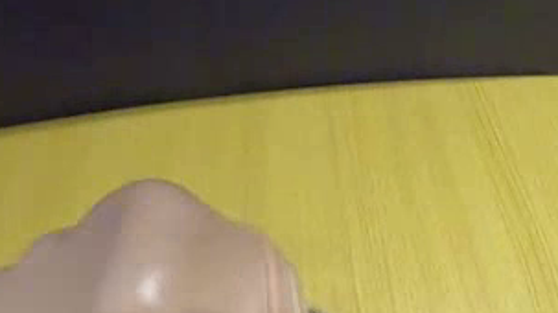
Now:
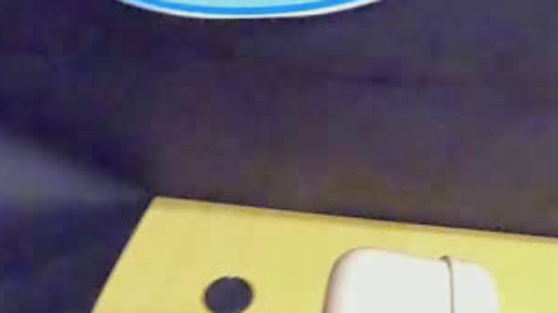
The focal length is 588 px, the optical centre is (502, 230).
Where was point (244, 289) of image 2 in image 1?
out of view
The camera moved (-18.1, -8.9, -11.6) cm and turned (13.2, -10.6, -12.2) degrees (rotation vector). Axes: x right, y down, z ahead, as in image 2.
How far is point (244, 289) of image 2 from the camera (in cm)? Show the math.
Match in image 1: out of view, so can't triangulate
Estimated depth ≈ 56.8 cm
